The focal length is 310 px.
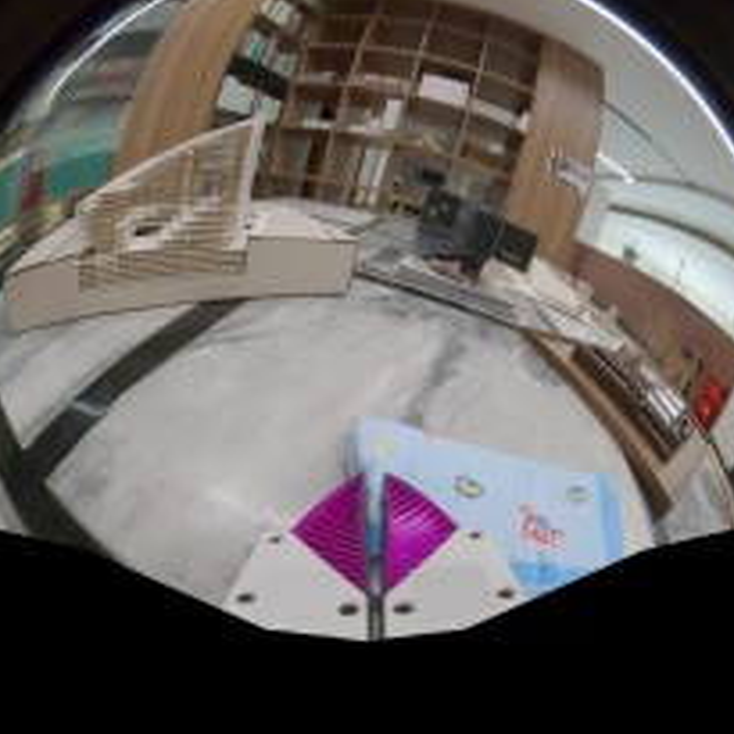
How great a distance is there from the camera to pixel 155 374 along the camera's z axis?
9.29 inches

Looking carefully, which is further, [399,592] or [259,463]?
[259,463]

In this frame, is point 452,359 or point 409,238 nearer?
point 452,359

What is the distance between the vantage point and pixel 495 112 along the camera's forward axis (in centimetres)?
327.0

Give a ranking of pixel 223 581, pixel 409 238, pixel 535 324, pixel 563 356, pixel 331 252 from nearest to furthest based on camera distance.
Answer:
pixel 223 581
pixel 331 252
pixel 563 356
pixel 535 324
pixel 409 238

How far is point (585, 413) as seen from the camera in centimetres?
36.3

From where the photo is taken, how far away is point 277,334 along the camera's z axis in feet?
1.123

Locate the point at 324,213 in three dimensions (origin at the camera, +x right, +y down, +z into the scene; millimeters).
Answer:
(-194, -694, 1288)

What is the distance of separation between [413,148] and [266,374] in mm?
2822

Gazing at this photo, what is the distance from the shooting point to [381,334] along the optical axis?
39.9 cm

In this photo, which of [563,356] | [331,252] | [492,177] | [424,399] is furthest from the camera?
[492,177]

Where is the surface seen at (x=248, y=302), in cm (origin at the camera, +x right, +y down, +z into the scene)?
(-15.7, -8.5, 39.1)

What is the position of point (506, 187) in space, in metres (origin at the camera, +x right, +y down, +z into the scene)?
(1.273, -1.613, 2.295)

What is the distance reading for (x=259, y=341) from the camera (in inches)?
12.61

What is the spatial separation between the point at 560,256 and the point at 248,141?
2879 millimetres

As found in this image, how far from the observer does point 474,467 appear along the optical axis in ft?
0.729

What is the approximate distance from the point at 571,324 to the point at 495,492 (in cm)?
78.9

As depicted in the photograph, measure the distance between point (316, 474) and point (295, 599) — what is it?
142 mm

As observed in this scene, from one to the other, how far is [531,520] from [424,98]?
9.883 feet

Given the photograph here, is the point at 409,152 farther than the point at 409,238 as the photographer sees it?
Yes

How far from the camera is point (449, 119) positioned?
7.417 feet

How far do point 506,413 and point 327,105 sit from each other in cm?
390.4

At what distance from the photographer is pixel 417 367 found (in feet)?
1.164
